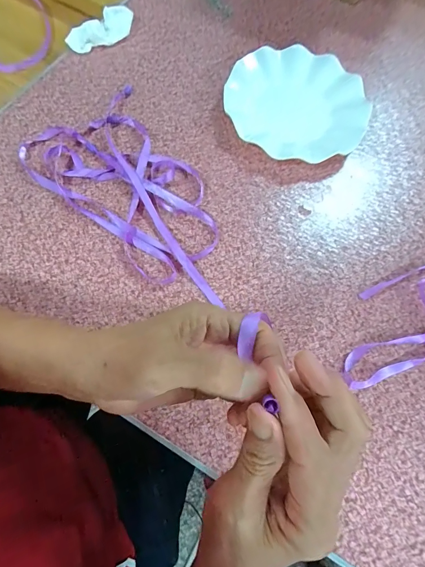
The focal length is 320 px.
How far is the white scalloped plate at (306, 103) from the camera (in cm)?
41.6
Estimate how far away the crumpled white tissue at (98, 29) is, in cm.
45.0
